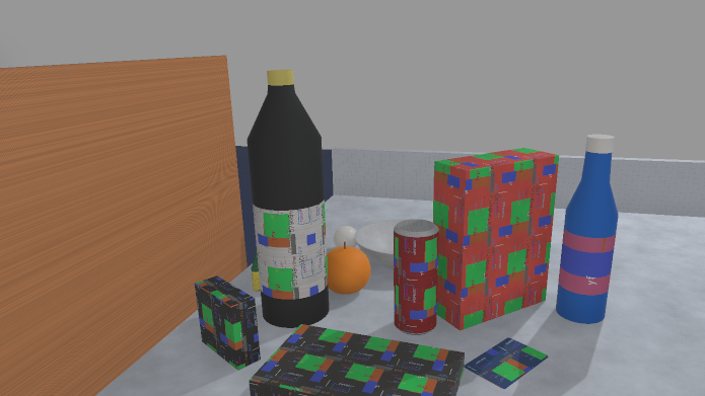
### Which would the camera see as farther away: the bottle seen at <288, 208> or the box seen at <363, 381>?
the bottle

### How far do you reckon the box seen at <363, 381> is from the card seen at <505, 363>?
roughly 16.8 cm

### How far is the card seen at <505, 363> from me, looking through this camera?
roughly 56.8 cm

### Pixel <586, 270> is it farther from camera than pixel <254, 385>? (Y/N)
Y

